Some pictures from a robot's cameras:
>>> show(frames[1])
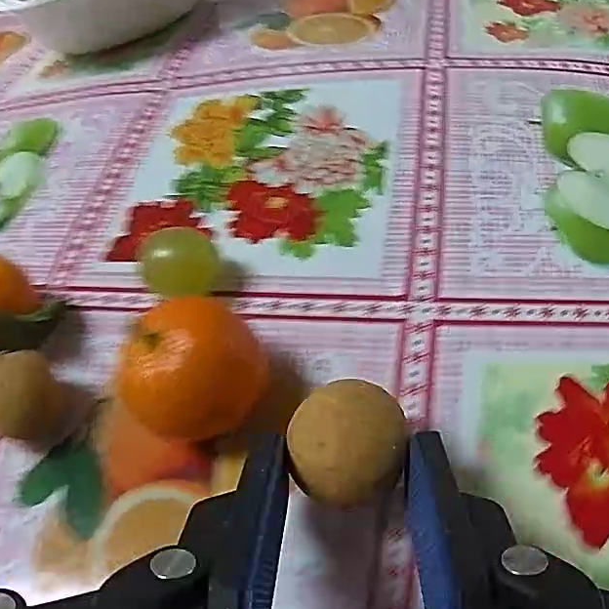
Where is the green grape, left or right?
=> Left
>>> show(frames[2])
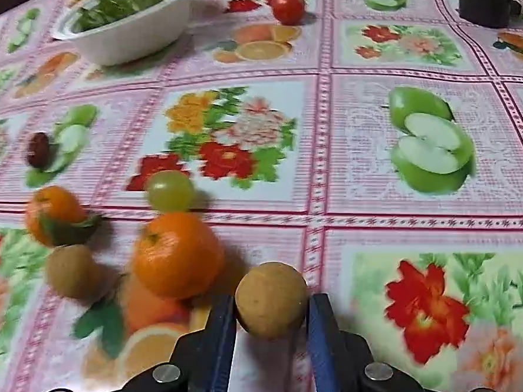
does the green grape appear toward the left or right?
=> Left
